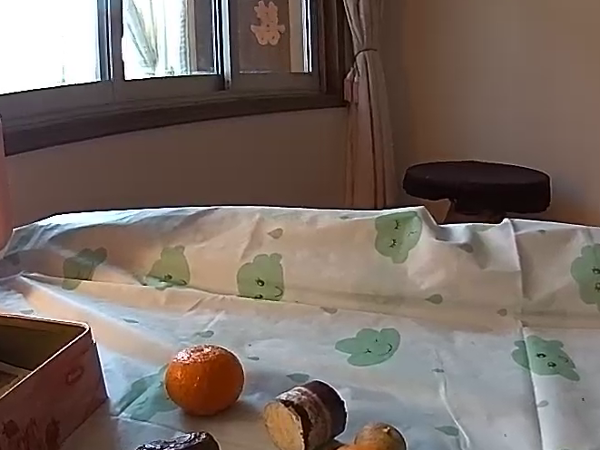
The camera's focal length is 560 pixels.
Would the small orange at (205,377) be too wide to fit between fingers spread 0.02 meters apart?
Yep.
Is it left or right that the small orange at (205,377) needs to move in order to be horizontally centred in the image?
right
